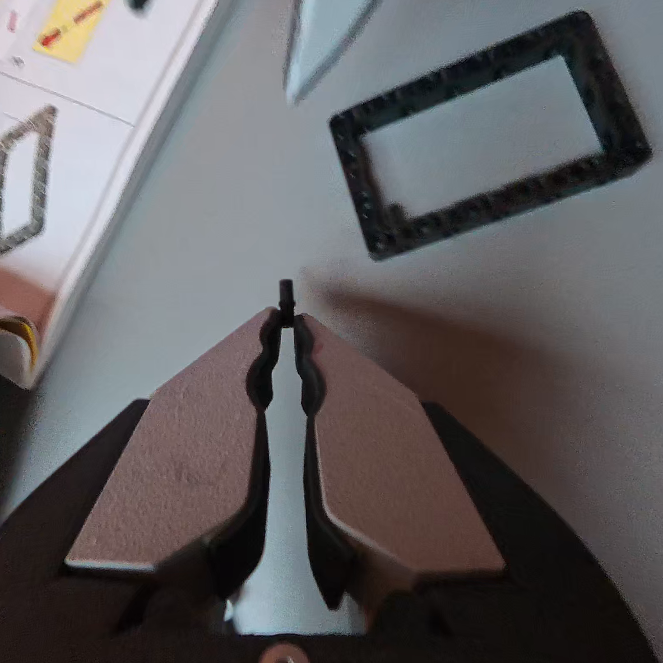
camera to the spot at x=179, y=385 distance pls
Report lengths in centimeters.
Depth: 9.7 centimeters.
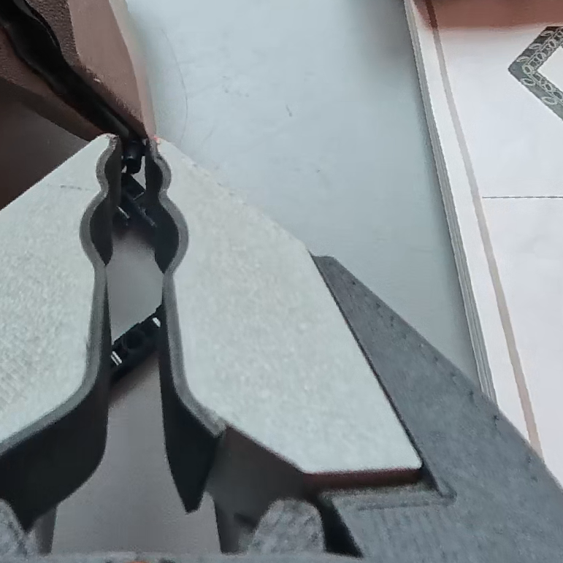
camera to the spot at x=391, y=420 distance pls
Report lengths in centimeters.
Depth: 7.8 centimeters.
